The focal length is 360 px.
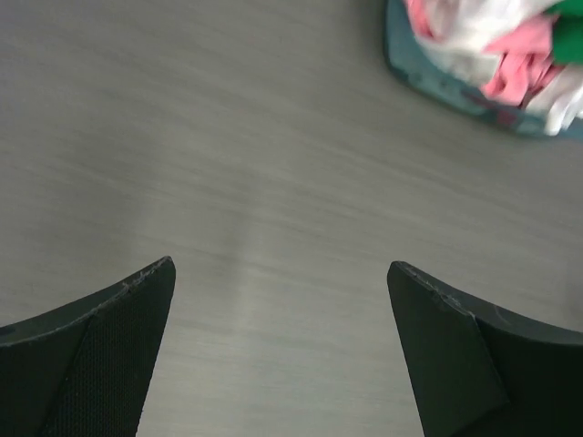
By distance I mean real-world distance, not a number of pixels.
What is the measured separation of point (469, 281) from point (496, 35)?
275mm

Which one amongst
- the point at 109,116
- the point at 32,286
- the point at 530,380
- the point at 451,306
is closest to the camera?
the point at 530,380

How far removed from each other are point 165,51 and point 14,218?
0.204m

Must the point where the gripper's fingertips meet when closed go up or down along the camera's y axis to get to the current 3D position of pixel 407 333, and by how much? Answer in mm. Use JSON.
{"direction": "down", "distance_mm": 22}

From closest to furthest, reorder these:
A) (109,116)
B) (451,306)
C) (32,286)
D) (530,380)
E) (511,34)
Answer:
(530,380) < (451,306) < (32,286) < (109,116) < (511,34)

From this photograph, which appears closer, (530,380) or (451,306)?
(530,380)

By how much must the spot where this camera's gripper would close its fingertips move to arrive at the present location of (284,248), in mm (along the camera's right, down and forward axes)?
(-4, 11, 216)

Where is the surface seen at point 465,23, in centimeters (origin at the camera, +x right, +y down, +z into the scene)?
(16.4, -18.7, 33.5)

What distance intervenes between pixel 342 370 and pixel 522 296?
279 millimetres

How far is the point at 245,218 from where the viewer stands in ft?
1.167

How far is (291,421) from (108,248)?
235 millimetres

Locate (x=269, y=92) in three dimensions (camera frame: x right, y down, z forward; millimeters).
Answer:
(-25, -138, 383)

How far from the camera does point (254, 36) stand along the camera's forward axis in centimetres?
38.7

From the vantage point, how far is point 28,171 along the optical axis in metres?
0.297

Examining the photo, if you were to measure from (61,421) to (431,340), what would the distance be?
95mm

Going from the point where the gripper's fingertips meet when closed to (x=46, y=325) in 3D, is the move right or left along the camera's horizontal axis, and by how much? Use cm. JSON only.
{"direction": "left", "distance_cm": 5.1}

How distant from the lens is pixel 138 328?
10.9cm

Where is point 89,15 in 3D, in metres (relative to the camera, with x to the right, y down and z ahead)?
(-0.190, -0.192, 0.331)

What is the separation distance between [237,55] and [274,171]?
0.428 ft

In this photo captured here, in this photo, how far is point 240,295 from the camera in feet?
1.128

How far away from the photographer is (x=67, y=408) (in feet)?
0.242

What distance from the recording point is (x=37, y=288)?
11.35 inches

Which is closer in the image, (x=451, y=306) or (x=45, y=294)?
(x=451, y=306)

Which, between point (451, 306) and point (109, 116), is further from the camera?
point (109, 116)

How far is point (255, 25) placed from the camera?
1.274ft

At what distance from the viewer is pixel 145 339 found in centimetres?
11.5

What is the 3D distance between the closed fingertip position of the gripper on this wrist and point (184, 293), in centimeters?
20.7
